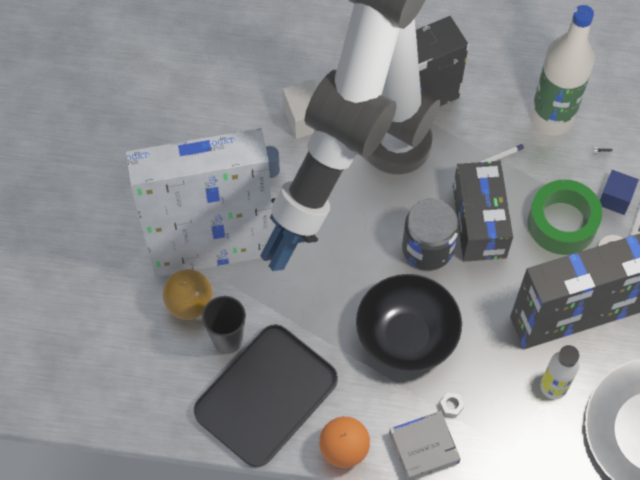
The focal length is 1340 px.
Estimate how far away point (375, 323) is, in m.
2.101
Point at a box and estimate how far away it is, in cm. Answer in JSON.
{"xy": [203, 200], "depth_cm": 194.5}
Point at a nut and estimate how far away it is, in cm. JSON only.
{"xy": [452, 398], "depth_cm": 204.9}
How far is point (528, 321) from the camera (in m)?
2.021
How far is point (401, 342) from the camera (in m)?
2.095
